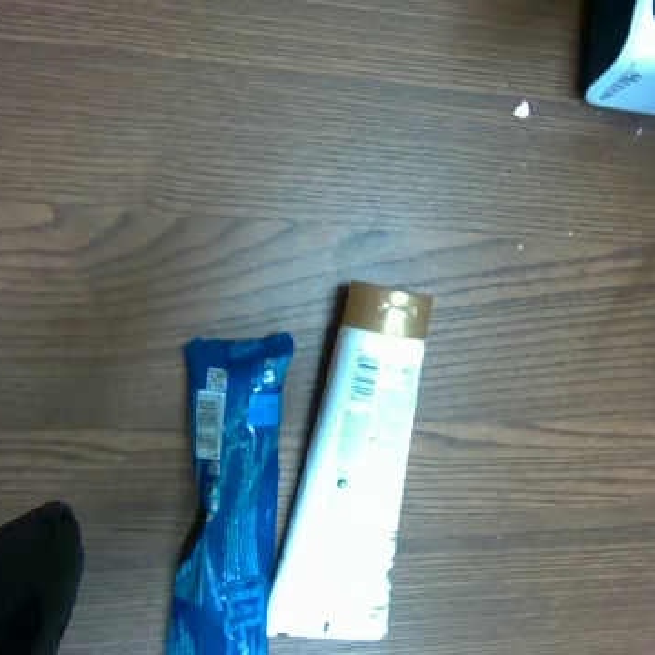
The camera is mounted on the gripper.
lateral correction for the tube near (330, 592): Left.
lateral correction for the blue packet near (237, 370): Left.
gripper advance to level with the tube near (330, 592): 17.0 centimetres.
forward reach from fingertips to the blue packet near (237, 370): 20.5 centimetres.
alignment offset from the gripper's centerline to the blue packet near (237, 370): 7.8 centimetres left, 8.7 centimetres down.
